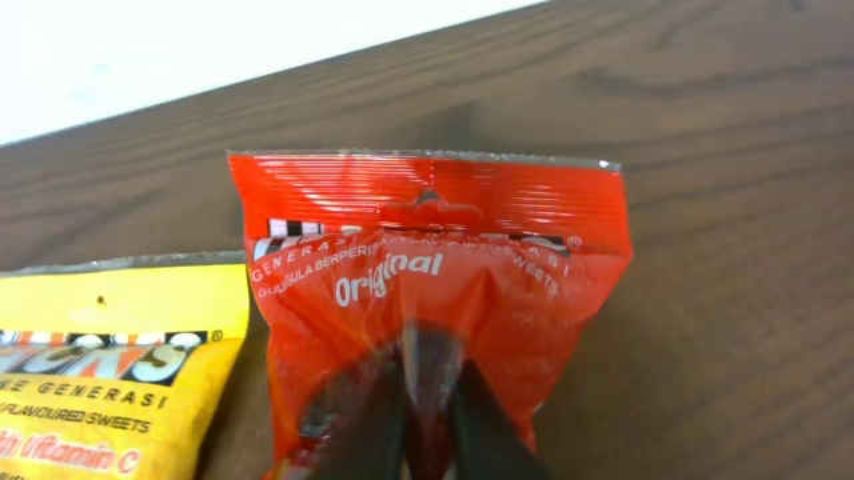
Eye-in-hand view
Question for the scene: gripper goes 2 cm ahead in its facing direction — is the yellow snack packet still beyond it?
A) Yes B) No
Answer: A)
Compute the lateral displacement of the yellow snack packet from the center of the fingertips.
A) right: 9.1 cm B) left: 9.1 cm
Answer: B)
